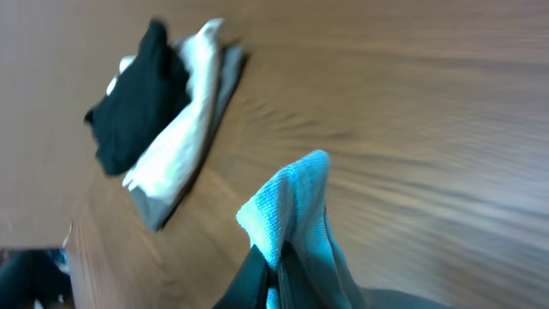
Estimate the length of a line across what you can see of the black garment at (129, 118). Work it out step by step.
Real size ≈ 21.5 cm
Edges: (100, 161), (175, 53)
Size in the image = √((175 − 100)² + (161 − 53)²) = 131 px
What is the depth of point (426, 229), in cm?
21.3
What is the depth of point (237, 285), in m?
0.062
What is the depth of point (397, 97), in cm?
25.9
